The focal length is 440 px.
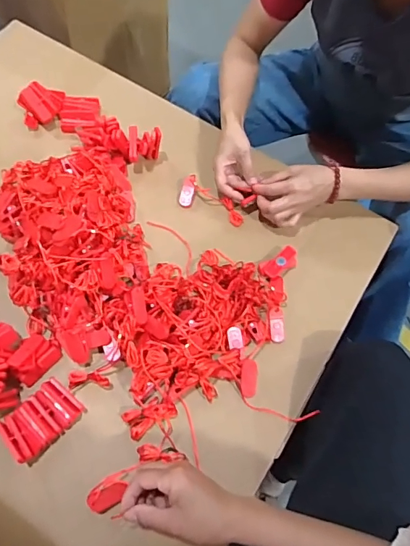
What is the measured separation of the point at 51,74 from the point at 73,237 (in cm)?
40.2

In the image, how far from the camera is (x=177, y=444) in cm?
56.3

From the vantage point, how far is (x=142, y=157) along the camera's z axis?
74.4cm

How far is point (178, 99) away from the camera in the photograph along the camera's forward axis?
0.810 meters

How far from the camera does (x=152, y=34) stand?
1148 millimetres

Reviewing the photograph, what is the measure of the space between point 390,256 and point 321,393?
0.952 feet

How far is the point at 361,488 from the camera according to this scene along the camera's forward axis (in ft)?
1.709

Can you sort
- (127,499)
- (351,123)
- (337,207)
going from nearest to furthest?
(127,499)
(337,207)
(351,123)

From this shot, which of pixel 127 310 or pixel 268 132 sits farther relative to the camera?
pixel 268 132

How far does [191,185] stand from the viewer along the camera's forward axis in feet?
2.308

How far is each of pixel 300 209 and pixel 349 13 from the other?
1.002 feet

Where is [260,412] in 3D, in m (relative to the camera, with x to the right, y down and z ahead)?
(0.074, 0.186, 0.582)

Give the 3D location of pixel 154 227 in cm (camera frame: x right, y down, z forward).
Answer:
(-8.0, -7.2, 69.2)

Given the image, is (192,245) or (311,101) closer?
(192,245)

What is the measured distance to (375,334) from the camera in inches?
32.82

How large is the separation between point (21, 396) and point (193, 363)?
236 mm

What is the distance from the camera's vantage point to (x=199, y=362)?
0.561m

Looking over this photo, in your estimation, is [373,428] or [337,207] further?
[337,207]

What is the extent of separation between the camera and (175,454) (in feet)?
1.797

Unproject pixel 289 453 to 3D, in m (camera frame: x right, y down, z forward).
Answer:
(0.151, 0.324, 0.783)

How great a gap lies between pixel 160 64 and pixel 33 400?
1033mm

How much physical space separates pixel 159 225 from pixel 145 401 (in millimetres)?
272

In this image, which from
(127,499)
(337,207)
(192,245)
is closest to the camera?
(127,499)
